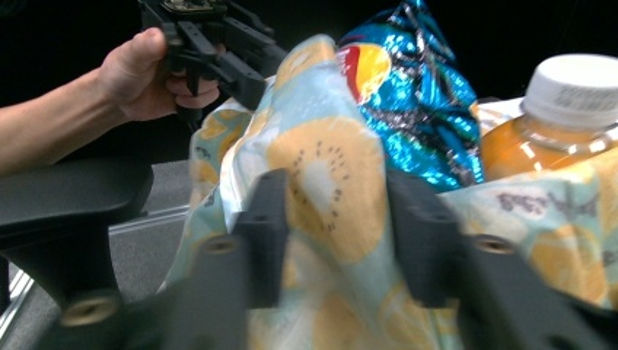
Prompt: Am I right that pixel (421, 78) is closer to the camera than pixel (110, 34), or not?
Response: yes

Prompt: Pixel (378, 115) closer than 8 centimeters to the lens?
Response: no

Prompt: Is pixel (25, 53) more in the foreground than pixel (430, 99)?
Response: no

